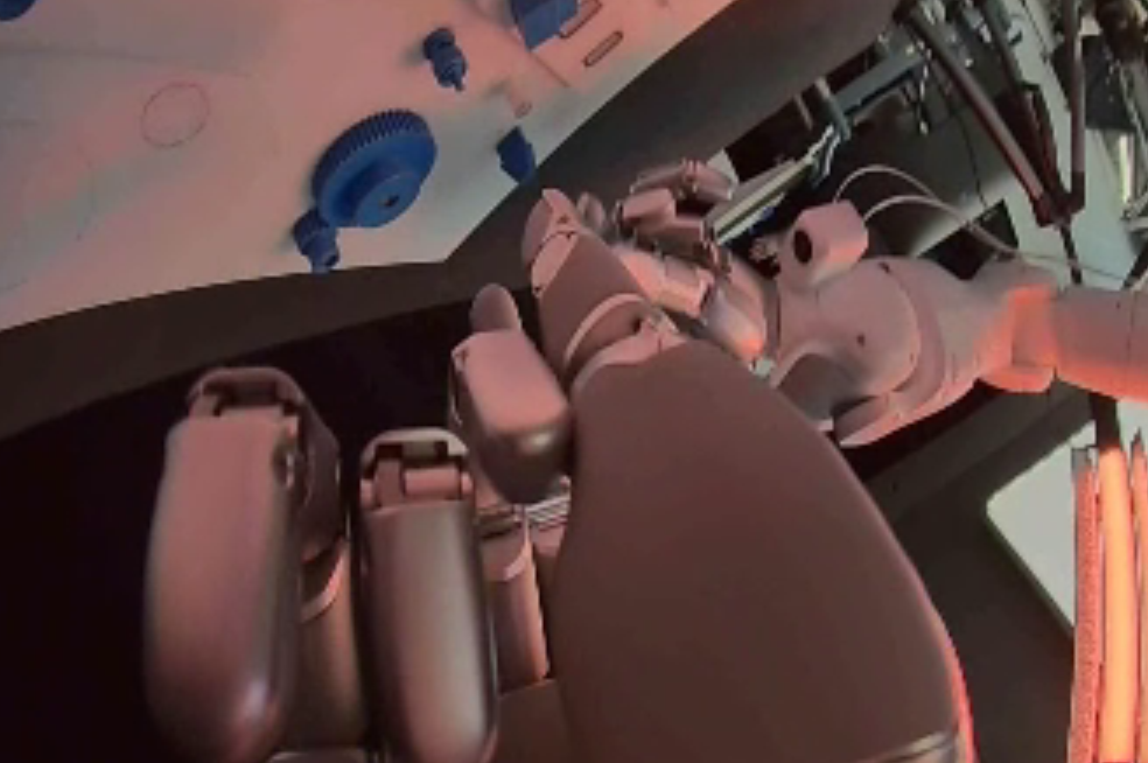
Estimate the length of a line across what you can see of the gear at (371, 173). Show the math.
True size ≈ 6.1 cm
Endpoints: (325, 220), (426, 119)
Size in pixels = √((426 − 325)² + (220 − 119)²) = 143 px
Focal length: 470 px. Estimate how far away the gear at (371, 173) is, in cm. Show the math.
Depth = focal length × true size / size in pixels = 470 × 6.1 / 143 = 20.0 cm
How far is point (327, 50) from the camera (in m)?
0.128
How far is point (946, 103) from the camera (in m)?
1.169
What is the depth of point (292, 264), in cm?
21.6
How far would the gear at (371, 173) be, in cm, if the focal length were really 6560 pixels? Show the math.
Depth = focal length × true size / size in pixels = 6560 × 6.1 / 143 = 279.8 cm
